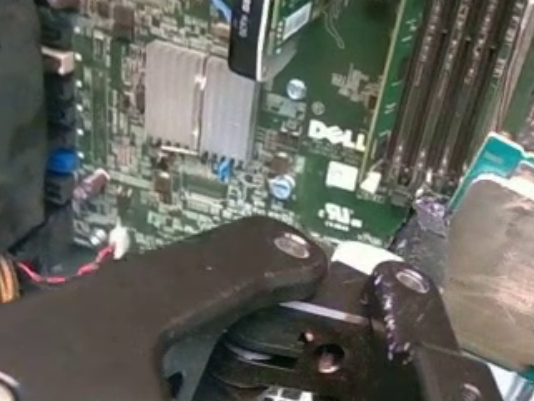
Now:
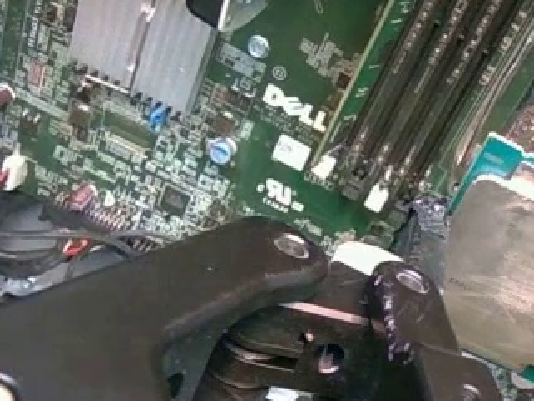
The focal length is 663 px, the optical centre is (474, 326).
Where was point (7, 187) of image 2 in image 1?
[116, 256]
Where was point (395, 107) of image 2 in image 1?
[423, 115]
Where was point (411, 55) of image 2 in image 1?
[428, 66]
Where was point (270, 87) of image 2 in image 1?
[312, 122]
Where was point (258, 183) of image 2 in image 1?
[319, 209]
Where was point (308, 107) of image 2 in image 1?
[348, 132]
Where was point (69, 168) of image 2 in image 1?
[161, 230]
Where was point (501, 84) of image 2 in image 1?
[514, 73]
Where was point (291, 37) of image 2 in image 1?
[322, 74]
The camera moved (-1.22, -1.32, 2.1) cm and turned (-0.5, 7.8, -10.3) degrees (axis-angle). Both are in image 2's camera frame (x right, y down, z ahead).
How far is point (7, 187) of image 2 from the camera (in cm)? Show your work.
Match in image 1: (116, 256)
Lens distortion: too large to triangulate
Depth by eye ≈ 27.2 cm
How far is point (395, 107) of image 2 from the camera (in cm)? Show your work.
Match in image 1: (423, 115)
Lens distortion: small
Corrected for the turn = (423, 115) rotated by (0.5, -7.8, 10.3) degrees = (371, 91)
Parallax in x = 371 - 395 = -24 px
Pixels from centre = 371 - 474 = -103 px
Depth = (focal length · move right - pixels from centre · move ahead) / parallax = (663 · (-1.22) - (-103) · 2.1) / (-24) = (-808.86 - (-216.3)) / (-24) = -592.56 / (-24) = 24.7 cm
